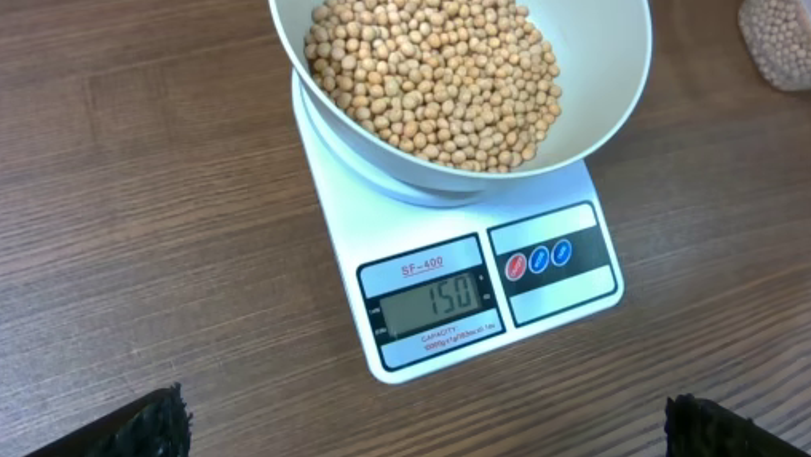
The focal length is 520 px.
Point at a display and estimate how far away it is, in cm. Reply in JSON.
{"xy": [427, 305], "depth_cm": 26.6}
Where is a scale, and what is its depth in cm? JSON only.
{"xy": [476, 269], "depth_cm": 27.5}
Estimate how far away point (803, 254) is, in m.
0.350
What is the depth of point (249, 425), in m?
0.250
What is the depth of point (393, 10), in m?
0.258
